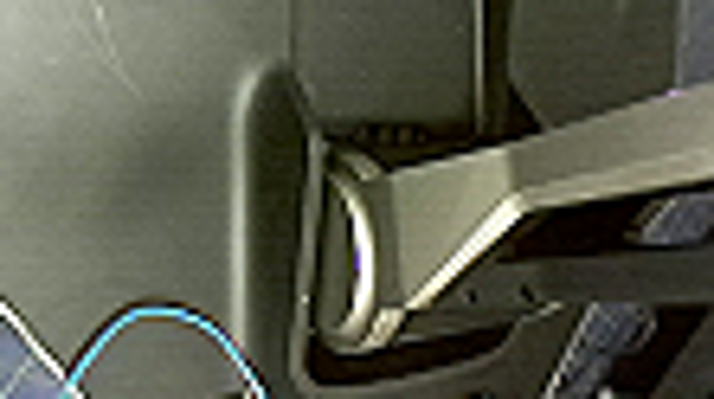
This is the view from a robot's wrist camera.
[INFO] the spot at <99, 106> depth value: 31.3 centimeters.
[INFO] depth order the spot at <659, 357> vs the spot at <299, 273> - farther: The spot at <659, 357>.
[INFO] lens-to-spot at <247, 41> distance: 35.3 centimeters.
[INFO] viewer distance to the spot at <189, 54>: 33.7 centimeters.
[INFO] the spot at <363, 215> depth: 32.5 centimeters.
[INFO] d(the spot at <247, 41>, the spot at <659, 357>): 125.7 centimeters.
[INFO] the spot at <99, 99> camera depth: 31.3 centimeters.
